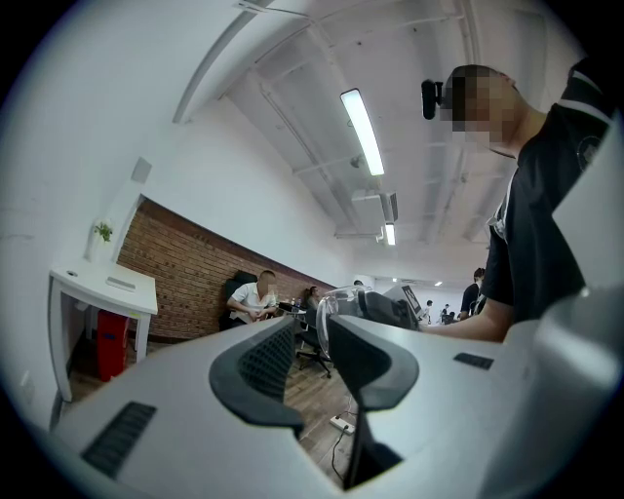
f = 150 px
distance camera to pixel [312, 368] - 5.8 feet.
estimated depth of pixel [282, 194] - 7.7 feet.
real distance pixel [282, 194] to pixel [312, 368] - 9.0 feet.
